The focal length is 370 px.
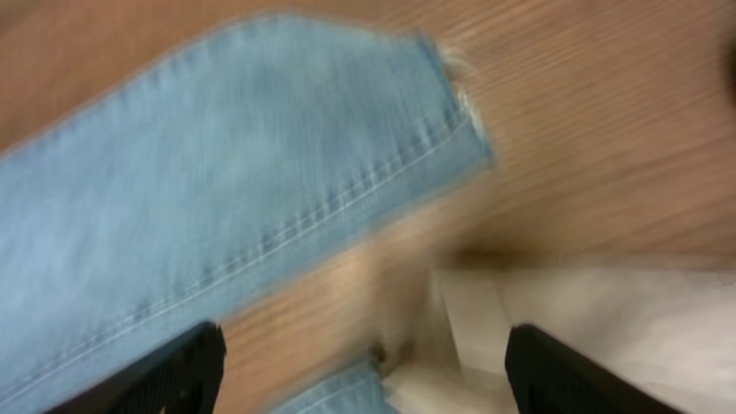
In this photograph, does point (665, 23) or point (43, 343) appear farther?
point (43, 343)

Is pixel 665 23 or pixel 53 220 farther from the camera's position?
pixel 53 220

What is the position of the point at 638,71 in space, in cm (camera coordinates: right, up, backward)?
(13.4, 6.5, -18.0)

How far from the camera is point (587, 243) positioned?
0.604 ft

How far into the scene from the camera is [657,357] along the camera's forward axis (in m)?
0.167

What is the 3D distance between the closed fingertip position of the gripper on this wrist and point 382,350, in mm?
120

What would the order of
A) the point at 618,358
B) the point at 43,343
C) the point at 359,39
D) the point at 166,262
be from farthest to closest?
1. the point at 43,343
2. the point at 166,262
3. the point at 359,39
4. the point at 618,358

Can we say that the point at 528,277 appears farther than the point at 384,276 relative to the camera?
No

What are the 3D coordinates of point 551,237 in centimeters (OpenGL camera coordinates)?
(9.4, -1.6, -18.8)

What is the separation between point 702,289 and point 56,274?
1.228ft

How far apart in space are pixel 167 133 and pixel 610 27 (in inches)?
10.09

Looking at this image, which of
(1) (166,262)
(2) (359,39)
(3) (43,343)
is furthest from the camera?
(3) (43,343)

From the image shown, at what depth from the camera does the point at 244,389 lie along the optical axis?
223 mm

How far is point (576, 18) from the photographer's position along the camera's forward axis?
0.186m

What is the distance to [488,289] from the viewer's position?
184mm

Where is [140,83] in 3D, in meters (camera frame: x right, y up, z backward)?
(-0.145, 0.079, -0.241)

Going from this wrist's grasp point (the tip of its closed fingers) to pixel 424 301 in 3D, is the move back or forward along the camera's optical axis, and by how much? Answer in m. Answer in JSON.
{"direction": "forward", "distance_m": 0.106}

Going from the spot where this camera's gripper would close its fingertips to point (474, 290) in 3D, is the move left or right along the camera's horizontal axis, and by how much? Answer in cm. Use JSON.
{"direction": "right", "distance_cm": 5.5}

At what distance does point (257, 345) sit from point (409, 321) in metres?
0.093

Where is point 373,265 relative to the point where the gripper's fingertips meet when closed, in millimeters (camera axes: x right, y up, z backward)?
(5, 2, -113)

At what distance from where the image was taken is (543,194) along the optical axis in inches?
7.44

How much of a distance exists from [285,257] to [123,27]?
188mm

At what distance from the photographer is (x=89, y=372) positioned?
0.247 m

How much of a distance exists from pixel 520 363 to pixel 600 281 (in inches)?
4.72

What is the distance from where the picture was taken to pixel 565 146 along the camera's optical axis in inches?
7.36

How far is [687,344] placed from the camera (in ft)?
0.539

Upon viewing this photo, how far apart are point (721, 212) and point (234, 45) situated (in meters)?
0.271
